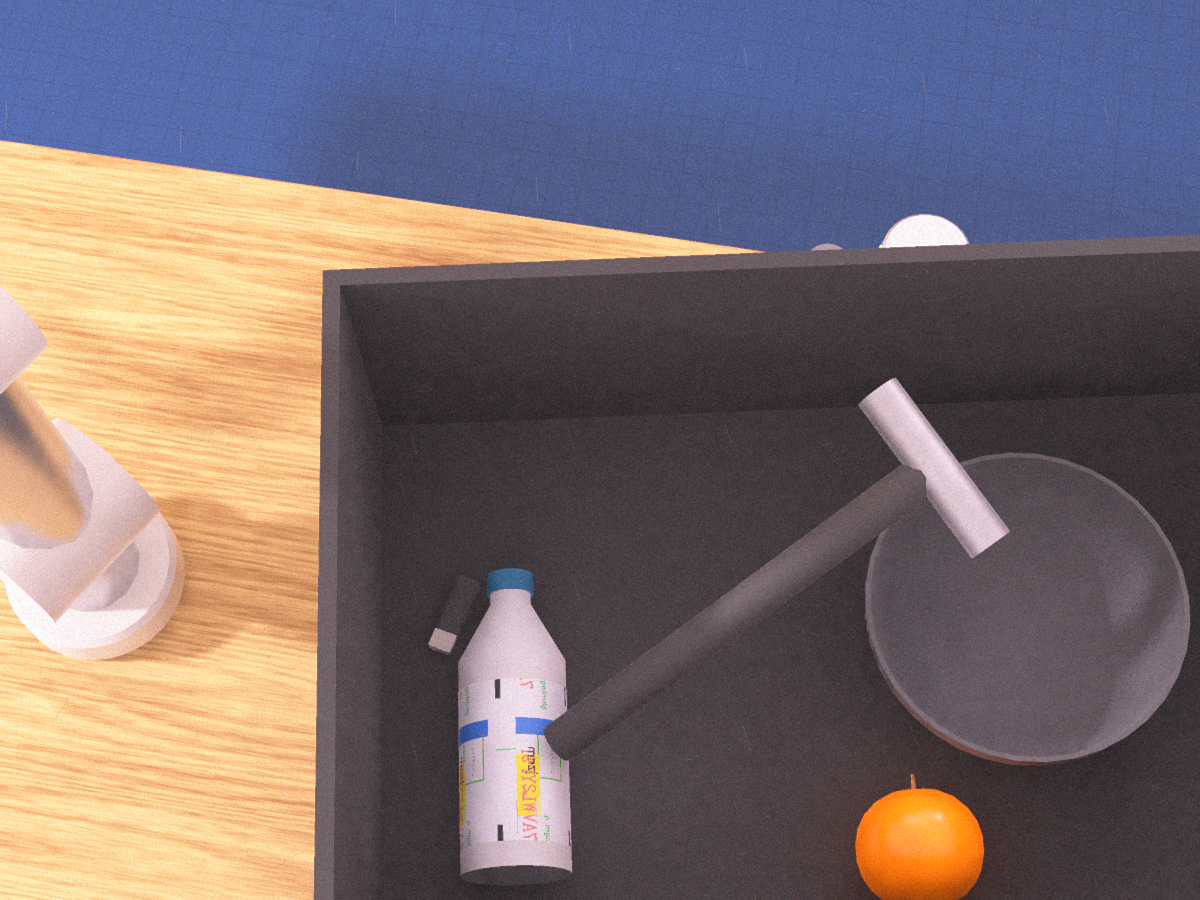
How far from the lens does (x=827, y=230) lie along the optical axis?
2.145 meters

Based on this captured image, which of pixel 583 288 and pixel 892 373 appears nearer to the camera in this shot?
pixel 583 288

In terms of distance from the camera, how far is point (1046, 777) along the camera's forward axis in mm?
1318

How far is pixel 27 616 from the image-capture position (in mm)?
1335

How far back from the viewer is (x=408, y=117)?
2.202 m

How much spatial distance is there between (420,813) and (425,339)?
30.1 centimetres

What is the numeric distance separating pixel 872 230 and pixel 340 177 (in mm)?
559

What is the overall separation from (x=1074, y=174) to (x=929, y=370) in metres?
0.883

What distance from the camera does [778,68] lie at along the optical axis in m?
2.218

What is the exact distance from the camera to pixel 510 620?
130.3 cm

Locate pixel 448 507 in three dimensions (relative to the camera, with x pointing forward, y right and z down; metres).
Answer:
(1.392, -0.102, 0.039)

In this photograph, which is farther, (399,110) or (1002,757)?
(399,110)

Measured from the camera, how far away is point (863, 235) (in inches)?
84.34

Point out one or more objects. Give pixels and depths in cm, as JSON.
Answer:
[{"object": "bowl", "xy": [1030, 615], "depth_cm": 135.3}, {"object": "bottle", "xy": [512, 744], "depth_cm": 126.2}]

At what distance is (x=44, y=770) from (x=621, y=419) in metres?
0.444

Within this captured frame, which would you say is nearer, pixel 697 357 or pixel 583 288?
pixel 583 288

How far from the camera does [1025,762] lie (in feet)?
4.061

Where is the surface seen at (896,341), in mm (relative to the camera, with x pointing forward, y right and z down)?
(1316, 189, -69)
